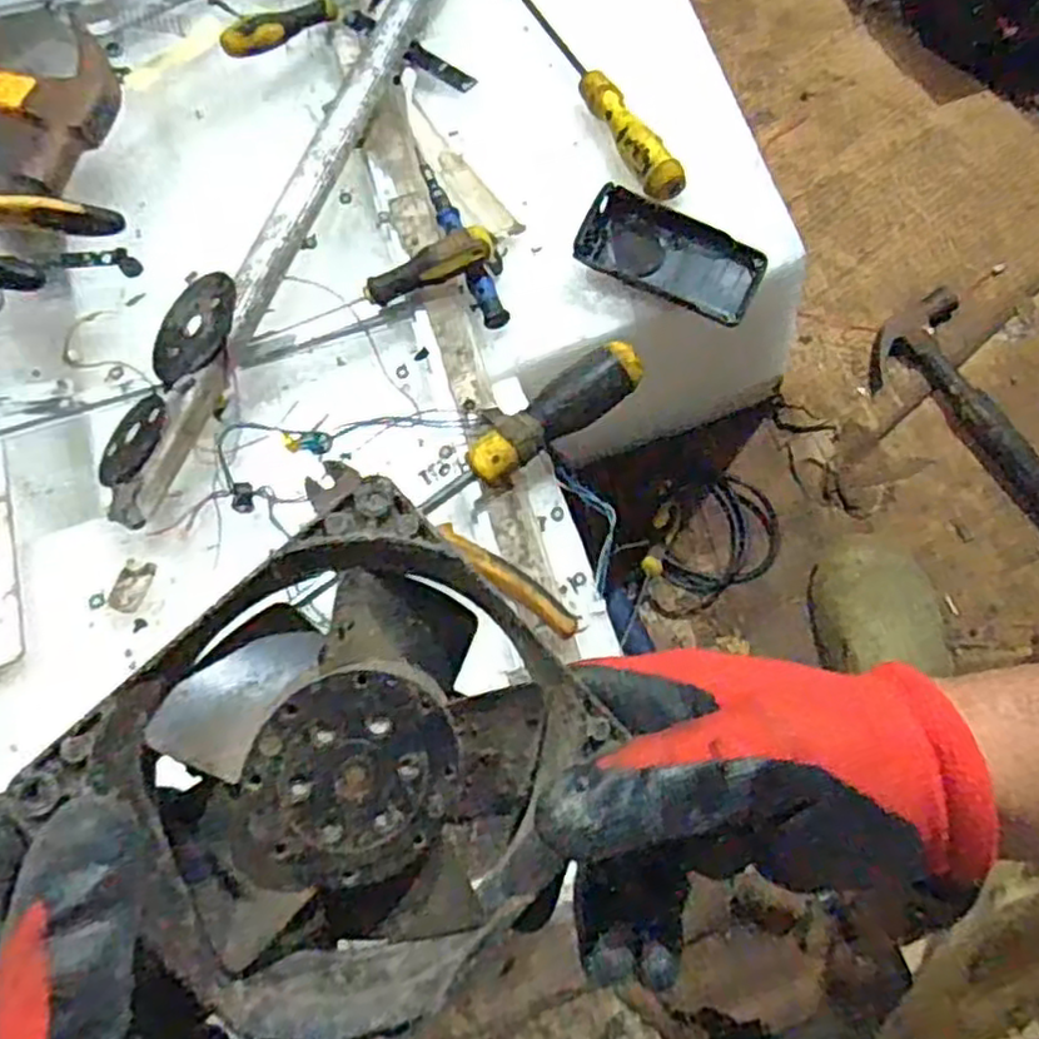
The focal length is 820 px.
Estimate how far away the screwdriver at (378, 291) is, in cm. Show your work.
Opposite edges: (275, 332), (501, 258)
True span parallel to the image plane ≈ 15.1 cm
Apparent span = √((501 − 275)² + (332 − 258)²) = 238 px
Distance from the camera = focal length × true span / apparent span = 820 × 15.1 / 238 = 52.0 cm
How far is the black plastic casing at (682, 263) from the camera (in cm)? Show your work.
Opposite edges: (583, 219), (755, 295)
True span parallel to the image plane ≈ 12.3 cm
Apparent span = √((755 − 583)² + (295 − 219)²) = 188 px
Distance from the camera = focal length × true span / apparent span = 820 × 12.3 / 188 = 53.6 cm
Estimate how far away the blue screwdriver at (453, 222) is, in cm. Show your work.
Opposite edges: (424, 163), (498, 329)
True span parallel to the image plane ≈ 12.5 cm
Apparent span = √((498 − 424)² + (329 − 163)²) = 182 px
Distance from the camera = focal length × true span / apparent span = 820 × 12.5 / 182 = 56.3 cm
